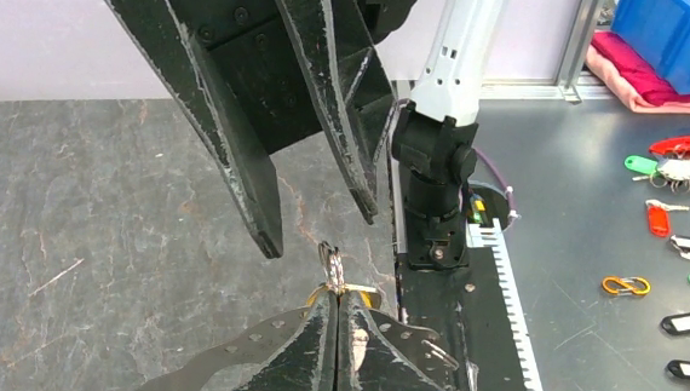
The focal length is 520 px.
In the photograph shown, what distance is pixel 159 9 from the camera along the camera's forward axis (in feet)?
0.589

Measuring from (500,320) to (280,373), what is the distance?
0.498m

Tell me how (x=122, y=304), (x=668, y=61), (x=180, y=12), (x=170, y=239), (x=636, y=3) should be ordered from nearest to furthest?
(x=180, y=12), (x=122, y=304), (x=170, y=239), (x=668, y=61), (x=636, y=3)

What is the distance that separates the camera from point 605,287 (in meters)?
0.567

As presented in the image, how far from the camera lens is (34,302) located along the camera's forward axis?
56.6cm

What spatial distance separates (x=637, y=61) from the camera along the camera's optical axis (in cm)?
86.2

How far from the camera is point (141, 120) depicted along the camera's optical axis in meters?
0.822

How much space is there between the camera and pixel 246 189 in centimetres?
16.5

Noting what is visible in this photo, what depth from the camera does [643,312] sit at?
545 millimetres

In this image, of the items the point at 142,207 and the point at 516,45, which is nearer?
the point at 142,207

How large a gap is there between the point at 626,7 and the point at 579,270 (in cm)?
53.2

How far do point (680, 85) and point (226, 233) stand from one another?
698 mm

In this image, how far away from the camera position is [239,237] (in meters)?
0.636

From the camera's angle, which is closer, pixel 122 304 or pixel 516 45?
pixel 122 304

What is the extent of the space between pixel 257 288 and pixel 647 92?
659mm

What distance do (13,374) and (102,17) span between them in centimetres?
55.5

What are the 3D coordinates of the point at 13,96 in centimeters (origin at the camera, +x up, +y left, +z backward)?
(17.1, 57.4, -91.4)

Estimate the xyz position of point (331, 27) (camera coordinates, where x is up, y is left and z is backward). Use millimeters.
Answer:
(53, 4, -172)

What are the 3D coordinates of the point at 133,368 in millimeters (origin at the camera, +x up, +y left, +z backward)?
(-172, 210, -506)

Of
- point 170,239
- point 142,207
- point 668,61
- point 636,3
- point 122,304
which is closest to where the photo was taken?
point 122,304

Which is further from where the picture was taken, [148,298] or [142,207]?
[142,207]

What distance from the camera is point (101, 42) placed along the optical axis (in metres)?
0.851

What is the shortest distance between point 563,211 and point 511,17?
32.7 cm
